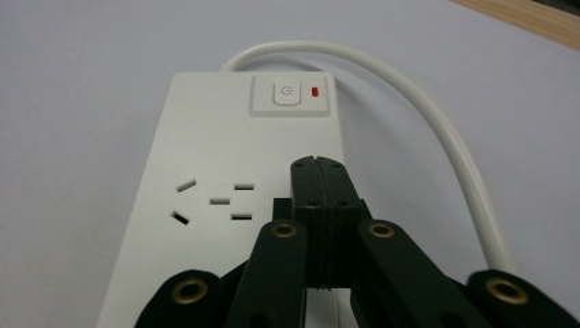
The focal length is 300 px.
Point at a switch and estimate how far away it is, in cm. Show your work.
Location: (286, 85)
Endpoints: (274, 90), (300, 90)
Size in the image = 300 - 274 = 26 px
Actual size ≈ 1.3 cm
Distance from the camera = focal length · actual size / size in the image = 300 · 1.3 / 26 = 15.0 cm
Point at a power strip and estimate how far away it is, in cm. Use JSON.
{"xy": [246, 122], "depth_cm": 13.7}
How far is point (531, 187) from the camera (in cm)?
14.7
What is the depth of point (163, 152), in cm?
12.9
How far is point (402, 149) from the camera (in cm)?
16.1
